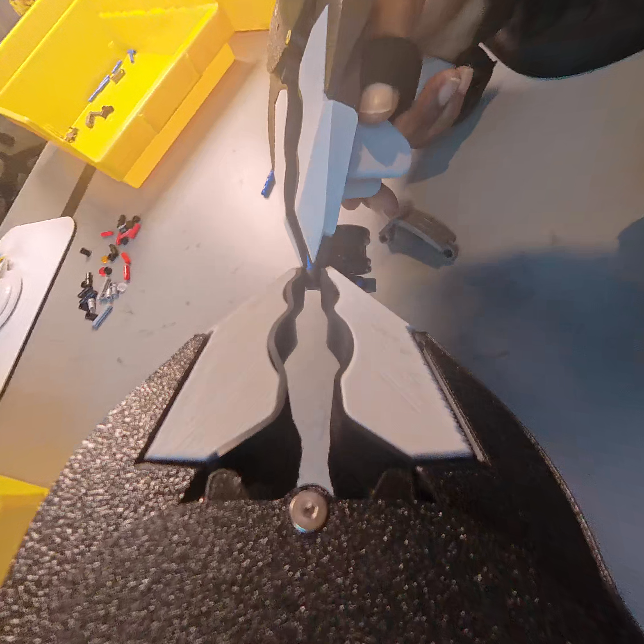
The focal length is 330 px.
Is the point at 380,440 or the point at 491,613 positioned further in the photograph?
the point at 380,440

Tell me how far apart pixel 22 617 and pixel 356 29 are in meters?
0.173

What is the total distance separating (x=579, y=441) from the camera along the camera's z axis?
0.146 meters

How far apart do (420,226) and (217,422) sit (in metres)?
0.159

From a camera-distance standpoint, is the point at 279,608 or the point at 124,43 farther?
the point at 124,43

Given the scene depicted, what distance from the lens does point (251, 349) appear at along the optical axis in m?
0.090

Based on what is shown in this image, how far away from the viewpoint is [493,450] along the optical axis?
0.221 feet

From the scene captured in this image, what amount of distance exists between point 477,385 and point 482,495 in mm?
27

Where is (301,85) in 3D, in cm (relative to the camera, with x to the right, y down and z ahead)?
(-0.9, -10.8, 14.3)

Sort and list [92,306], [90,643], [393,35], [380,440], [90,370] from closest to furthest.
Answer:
[90,643] → [380,440] → [393,35] → [90,370] → [92,306]

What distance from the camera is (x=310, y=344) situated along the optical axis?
210 millimetres

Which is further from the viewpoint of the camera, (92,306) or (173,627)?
(92,306)

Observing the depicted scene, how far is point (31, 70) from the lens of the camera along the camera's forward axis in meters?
0.413

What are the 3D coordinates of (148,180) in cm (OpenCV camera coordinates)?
(-18.8, -15.5, 34.7)

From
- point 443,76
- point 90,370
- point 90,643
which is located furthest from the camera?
point 90,370

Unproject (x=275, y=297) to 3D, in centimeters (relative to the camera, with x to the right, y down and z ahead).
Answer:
(-1.6, -0.9, 11.1)

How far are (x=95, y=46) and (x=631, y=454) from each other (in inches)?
27.88

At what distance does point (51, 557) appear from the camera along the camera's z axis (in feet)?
0.171

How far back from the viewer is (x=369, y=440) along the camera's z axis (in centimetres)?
6.9

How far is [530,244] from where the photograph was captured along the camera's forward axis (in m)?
0.177

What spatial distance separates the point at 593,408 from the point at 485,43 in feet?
0.814

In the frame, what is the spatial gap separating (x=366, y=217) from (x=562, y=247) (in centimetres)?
11.4

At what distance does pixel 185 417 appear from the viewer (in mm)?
72
